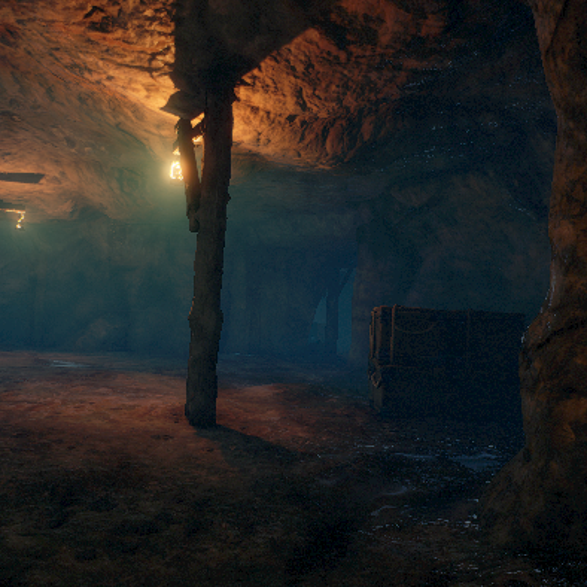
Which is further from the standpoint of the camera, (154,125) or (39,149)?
(39,149)

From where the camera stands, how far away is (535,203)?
33.2ft

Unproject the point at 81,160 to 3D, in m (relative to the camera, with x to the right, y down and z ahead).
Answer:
(-5.58, -3.49, 11.95)

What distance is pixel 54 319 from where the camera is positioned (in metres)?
18.0

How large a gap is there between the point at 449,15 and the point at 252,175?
632cm

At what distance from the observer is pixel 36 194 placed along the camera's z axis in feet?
45.4

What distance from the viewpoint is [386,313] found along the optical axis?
7.71 meters

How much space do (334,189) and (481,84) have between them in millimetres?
6080

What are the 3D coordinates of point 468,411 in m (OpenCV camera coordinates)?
(2.57, 1.78, 7.50)

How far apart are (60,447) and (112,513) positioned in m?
1.64

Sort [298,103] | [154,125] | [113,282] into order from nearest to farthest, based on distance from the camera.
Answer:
1. [298,103]
2. [154,125]
3. [113,282]

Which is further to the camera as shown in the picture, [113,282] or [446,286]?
[113,282]

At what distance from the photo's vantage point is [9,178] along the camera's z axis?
480 inches

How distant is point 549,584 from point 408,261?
13.1 metres

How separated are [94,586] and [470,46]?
672 cm

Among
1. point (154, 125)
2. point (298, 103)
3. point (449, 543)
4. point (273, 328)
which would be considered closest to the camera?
point (449, 543)

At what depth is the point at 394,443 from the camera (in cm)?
580

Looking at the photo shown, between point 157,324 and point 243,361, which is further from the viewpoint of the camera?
point 157,324

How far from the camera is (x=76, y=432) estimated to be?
502 cm

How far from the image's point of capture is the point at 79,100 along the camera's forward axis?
845 centimetres

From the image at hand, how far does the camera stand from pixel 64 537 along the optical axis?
8.97ft

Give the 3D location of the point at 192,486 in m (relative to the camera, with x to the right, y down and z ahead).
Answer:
(-0.83, 1.57, 3.76)

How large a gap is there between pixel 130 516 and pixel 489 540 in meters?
2.30
